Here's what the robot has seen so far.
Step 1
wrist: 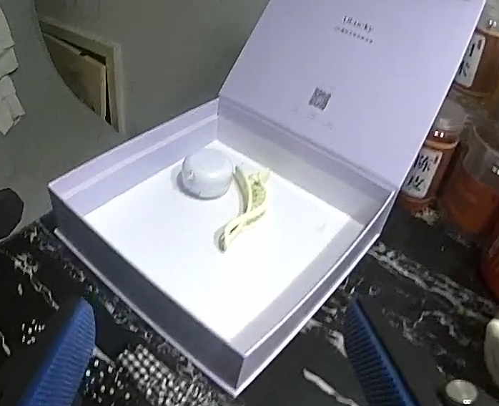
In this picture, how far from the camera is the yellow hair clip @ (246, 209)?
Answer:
41.6 cm
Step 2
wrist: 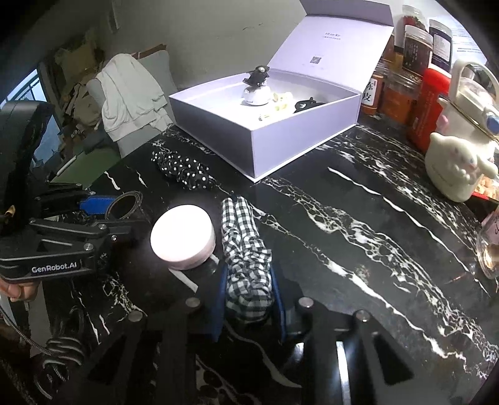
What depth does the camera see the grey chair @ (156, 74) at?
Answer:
67.7 cm
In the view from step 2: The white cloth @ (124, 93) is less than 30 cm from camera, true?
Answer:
no
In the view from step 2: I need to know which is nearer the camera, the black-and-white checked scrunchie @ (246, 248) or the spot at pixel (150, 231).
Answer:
the black-and-white checked scrunchie @ (246, 248)
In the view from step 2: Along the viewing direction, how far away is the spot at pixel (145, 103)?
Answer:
68.5 cm
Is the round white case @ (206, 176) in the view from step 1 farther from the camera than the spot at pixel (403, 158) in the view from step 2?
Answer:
yes
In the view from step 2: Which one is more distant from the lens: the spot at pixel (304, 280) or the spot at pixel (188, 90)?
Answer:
the spot at pixel (188, 90)
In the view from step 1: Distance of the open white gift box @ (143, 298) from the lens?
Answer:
32.0 cm
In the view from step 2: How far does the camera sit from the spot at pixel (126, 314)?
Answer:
11.8 cm
